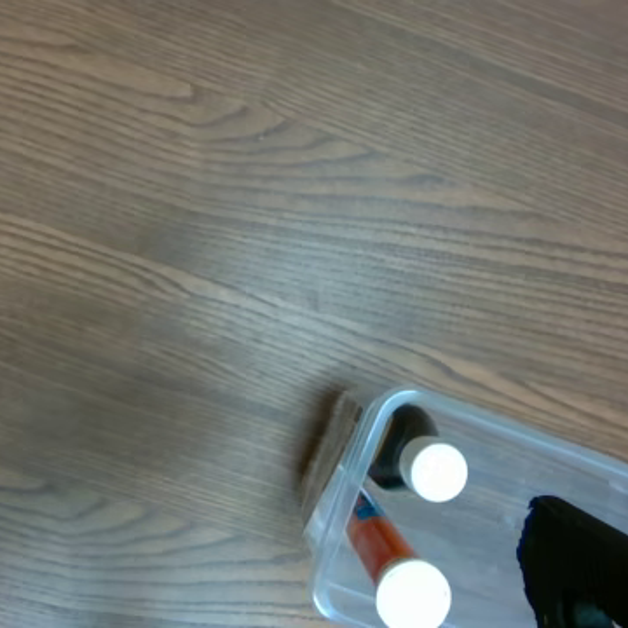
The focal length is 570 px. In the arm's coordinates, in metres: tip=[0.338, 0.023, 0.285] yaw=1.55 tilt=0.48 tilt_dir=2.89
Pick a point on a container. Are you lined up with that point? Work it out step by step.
Container: at (461, 532)
Where the gripper would land: (196, 368)
Gap right in the picture ≈ 0.190 m
Gap up in the picture ≈ -0.119 m
Picture right, in the arm's axes = (cos(yaw), sin(yaw)) = (cos(1.55), sin(1.55)) = (0.021, 1.000)
Picture up, in the arm's axes = (-sin(yaw), cos(yaw)) = (-1.000, 0.021)
Move = gap right × picture right + gap up × picture up = 0.190 × (0.021, 1.000) + (-0.119) × (-1.000, 0.021) = (0.123, 0.188) m
Goal = tip + move = (0.338, 0.023) + (0.123, 0.188) = (0.461, 0.211) m
Distance to move = √(0.123² + 0.188²) = 0.225 m
Lined up (within 0.02 m)? 0.225 ≥ 0.02, so no
